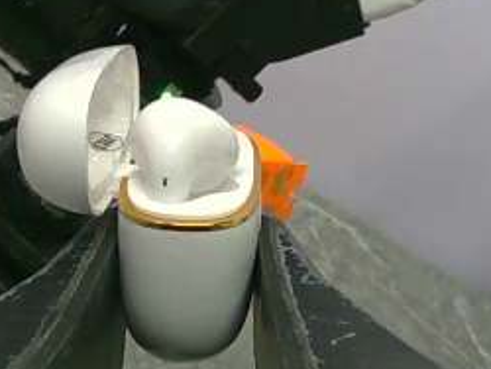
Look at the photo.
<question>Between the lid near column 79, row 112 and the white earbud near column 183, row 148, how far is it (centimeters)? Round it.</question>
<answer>2 cm</answer>
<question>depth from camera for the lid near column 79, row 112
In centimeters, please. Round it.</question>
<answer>12 cm</answer>
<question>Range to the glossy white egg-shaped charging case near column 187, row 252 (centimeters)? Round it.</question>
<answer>11 cm</answer>
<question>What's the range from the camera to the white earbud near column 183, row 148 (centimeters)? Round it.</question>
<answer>12 cm</answer>
